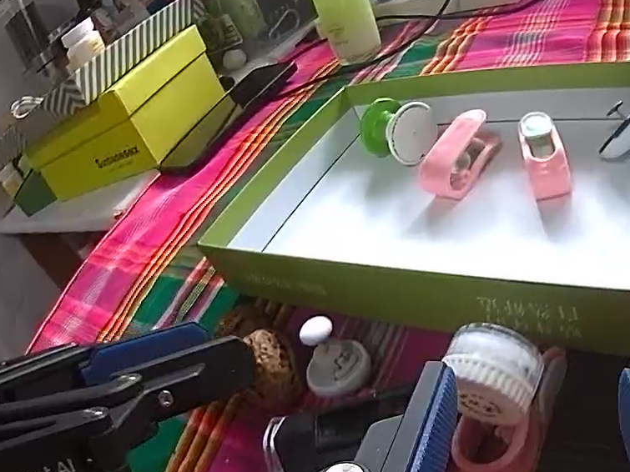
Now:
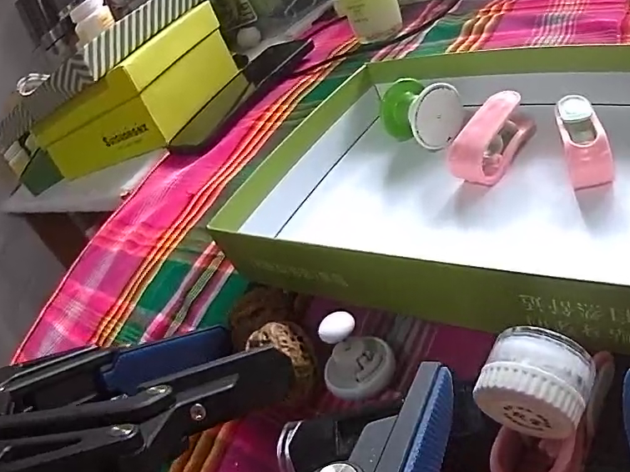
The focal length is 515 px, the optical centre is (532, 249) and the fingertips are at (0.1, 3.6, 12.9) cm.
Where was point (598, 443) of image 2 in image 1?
[554, 431]
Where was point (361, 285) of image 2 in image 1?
[340, 294]
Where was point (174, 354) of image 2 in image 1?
[148, 348]
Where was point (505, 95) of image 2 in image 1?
[472, 114]
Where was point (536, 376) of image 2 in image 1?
[485, 366]
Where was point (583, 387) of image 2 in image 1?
[530, 376]
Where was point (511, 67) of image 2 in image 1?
[480, 86]
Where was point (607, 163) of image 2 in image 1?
[564, 175]
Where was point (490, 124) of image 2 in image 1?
[457, 142]
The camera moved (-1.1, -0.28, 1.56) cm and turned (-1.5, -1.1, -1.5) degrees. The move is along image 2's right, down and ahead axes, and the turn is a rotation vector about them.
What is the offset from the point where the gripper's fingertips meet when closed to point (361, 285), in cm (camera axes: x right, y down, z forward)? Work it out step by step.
Match in image 1: (340, 294)
Lens distortion: too large to triangulate
Estimated depth ≈ 17.9 cm
Right of the camera ≈ -6.2 cm
Down from the camera ≈ 1.3 cm
Offset = (right, down, depth) - fingertips = (-6.2, 1.3, 17.9) - (0.1, 3.6, 12.9) = (-6.3, -2.3, 5.0) cm
Would the fingertips close on that exact spot? no
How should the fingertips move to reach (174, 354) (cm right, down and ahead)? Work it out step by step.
Match in image 1: (148, 348)
Lens distortion: too large to triangulate
Estimated depth ≈ 16.2 cm
Right of the camera ≈ -13.9 cm
Down from the camera ≈ 4.1 cm
Offset = (right, down, depth) - fingertips = (-13.9, 4.1, 16.2) - (0.1, 3.6, 12.9) = (-14.0, 0.5, 3.3) cm
Would the fingertips close on that exact spot? no
